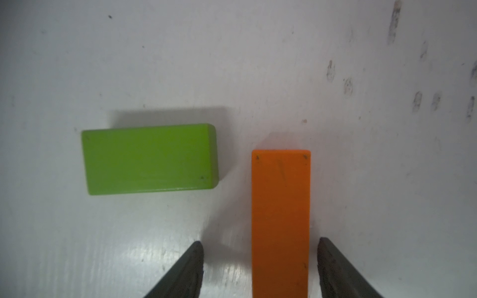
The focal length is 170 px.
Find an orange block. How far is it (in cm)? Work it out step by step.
Position in the image: (281, 219)
Edge pixels: (251, 223), (309, 223)
Size in pixels = 309 − 251 = 58 px
Real size ≈ 2.7 cm
Depth = focal length × real size ÷ size in pixels = 170 × 2.7 ÷ 58 = 7.9 cm
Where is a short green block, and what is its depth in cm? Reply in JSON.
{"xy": [150, 159], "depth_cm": 7.8}
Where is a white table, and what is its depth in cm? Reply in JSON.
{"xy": [154, 64], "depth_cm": 8.9}
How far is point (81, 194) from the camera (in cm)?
9.1
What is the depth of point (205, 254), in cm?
9.5
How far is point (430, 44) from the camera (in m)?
0.09
